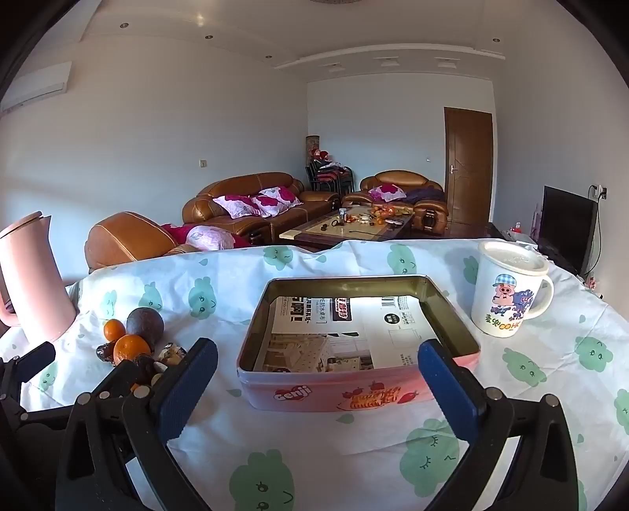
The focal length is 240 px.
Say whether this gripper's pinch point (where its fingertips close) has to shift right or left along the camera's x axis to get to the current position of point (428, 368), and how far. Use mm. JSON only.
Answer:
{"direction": "right", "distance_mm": 48}

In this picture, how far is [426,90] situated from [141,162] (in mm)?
4446

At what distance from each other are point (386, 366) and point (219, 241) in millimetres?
1294

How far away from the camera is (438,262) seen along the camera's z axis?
12.73 inches

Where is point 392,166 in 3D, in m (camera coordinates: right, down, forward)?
(1.352, -1.870, 3.908)

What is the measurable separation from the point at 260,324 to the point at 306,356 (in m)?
0.059

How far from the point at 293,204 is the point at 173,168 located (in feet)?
5.156

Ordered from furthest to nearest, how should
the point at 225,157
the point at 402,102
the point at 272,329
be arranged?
the point at 402,102, the point at 225,157, the point at 272,329

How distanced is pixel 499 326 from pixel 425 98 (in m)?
4.583

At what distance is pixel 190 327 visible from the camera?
0.272m

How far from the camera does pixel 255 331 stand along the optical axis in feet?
0.741

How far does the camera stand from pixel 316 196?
11.579 feet

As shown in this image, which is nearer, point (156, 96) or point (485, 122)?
point (156, 96)

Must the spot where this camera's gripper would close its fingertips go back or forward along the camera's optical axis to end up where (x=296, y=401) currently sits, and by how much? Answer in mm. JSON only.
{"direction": "forward", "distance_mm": 38}

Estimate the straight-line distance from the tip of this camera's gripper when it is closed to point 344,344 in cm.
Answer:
13.0

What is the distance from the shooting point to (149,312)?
24.0 cm

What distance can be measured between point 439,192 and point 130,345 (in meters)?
3.844

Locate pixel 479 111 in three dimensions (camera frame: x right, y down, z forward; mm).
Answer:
(2837, -2791, 2801)

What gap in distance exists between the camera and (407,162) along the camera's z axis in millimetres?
3764

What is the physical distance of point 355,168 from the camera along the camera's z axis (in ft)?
13.769

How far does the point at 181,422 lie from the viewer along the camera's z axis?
6.2 centimetres

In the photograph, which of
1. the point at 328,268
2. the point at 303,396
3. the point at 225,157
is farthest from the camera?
the point at 225,157

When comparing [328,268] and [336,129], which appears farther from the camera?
[336,129]

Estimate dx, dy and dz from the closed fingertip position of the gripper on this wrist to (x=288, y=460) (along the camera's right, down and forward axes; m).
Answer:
(-0.022, 0.098, 0.003)

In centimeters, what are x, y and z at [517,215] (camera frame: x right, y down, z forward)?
(276.0, -76.6, 239.9)

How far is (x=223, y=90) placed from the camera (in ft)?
7.780

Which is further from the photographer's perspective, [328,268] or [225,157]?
[225,157]
